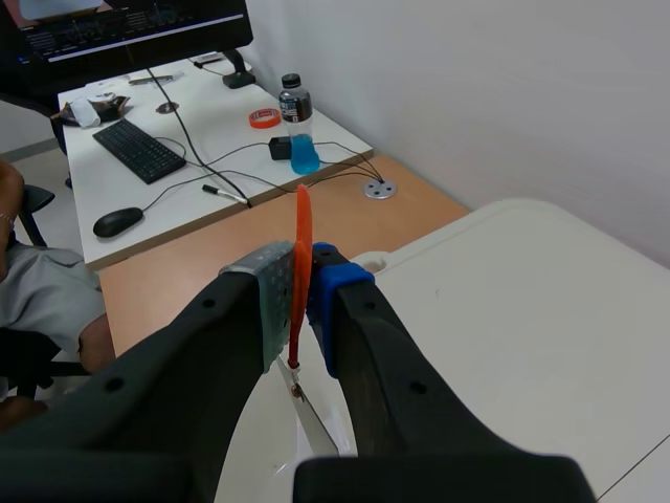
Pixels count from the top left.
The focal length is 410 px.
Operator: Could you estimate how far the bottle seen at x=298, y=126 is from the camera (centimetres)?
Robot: That's 92.0 centimetres.
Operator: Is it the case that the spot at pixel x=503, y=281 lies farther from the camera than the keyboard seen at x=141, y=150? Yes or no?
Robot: No
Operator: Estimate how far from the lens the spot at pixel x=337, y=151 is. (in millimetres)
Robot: The camera is 1047 millimetres from the spot at pixel x=337, y=151.
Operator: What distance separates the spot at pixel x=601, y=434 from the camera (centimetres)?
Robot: Roughly 30.5 centimetres from the viewpoint.
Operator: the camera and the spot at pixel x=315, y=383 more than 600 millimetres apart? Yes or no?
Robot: No
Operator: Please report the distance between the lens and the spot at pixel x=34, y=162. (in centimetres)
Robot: 264.6 centimetres.
